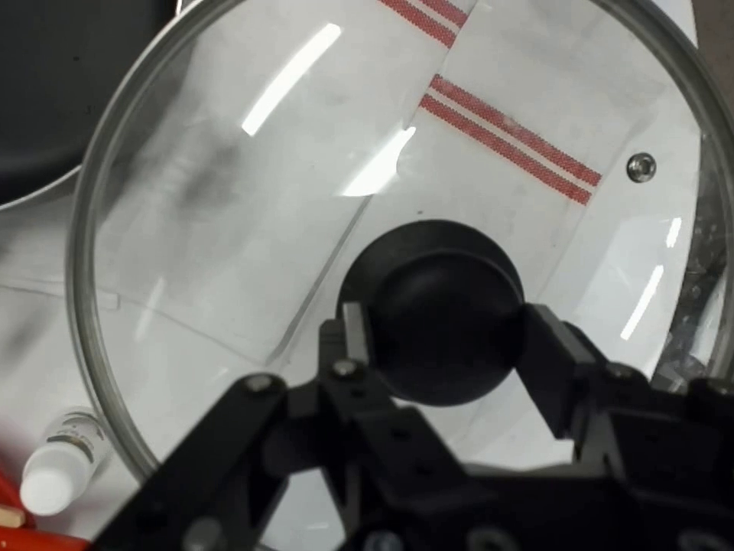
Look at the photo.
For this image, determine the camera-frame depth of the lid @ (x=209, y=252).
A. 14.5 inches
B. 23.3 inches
A
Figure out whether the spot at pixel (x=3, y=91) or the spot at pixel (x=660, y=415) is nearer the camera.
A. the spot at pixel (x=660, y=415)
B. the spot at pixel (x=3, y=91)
A
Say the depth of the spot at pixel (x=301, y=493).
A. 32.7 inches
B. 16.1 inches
B
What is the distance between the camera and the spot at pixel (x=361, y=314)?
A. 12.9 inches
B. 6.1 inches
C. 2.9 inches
B
